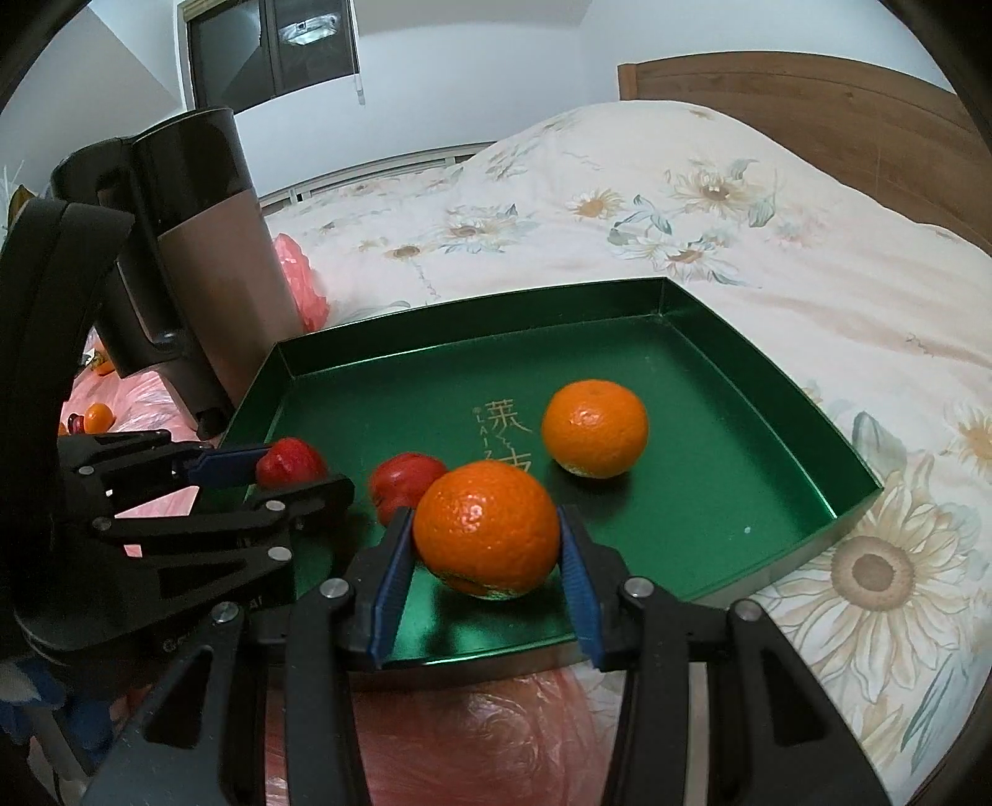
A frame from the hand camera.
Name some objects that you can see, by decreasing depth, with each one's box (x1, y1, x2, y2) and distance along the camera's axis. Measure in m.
pink plastic bag: [273, 233, 330, 332], 0.332 m
green tray: [224, 279, 879, 685], 0.150 m
red fruit: [368, 453, 448, 526], 0.140 m

